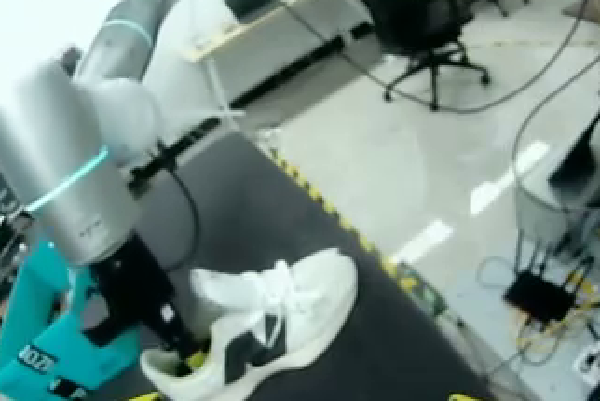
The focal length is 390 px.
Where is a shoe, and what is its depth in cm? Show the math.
Position in the image: (284, 314)
Edges: (150, 380), (349, 258)
Size in the image = √((349 − 150)² + (380 − 258)²) = 233 px
True size ≈ 28.5 cm
Distance from the camera = focal length × true size / size in the image = 390 × 28.5 / 233 = 47.7 cm
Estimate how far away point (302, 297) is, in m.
0.452
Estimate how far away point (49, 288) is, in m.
0.873
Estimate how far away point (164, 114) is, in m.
3.015
